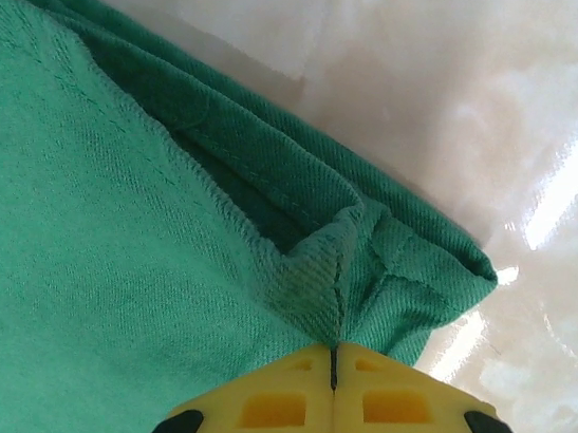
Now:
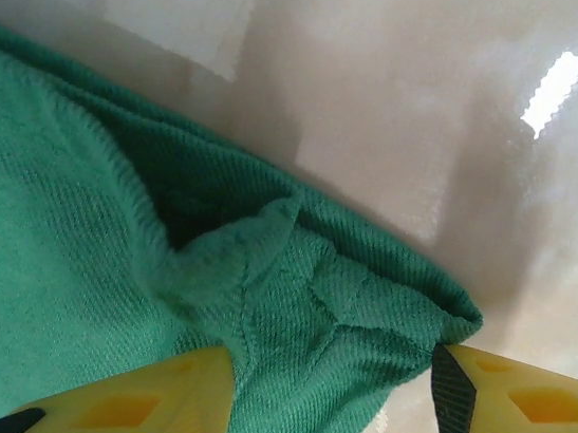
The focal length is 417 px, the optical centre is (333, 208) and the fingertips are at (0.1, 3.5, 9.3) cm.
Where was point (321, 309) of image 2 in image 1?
[375, 261]
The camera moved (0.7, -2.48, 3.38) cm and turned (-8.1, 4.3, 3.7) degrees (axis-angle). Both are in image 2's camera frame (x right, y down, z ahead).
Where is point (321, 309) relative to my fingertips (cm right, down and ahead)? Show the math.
Same point in image 1: (375, 261)
Lens distortion: small
Without the rotation = (375, 261) rotated by (8.1, -4.3, -3.7) degrees = (345, 200)
Parallax in y = 200 - 309 = -109 px
Pixels from centre = 200 - 208 = -8 px
Depth = (focal length * move down - pixels from centre * move ahead) / parallax = (417 * (-2.48) - (-8) * 3.38) / (-109) = (-1034.16 - (-27.04)) / (-109) = -1007.12 / (-109) = 9.2 cm
Right of the camera = (x - centre x) * depth / focal length = (321 - 333) * 9.2 / 417 = -0.3 cm
Down from the camera = (y - centre y) * depth / focal length = (309 - 208) * 9.2 / 417 = 2.2 cm
From the fingertips = (right, down, depth) - fingertips = (-0.3, 2.2, 9.2) - (0.1, 3.5, 9.3) = (-0.4, -1.3, -0.1) cm
Between the fingers? maybe
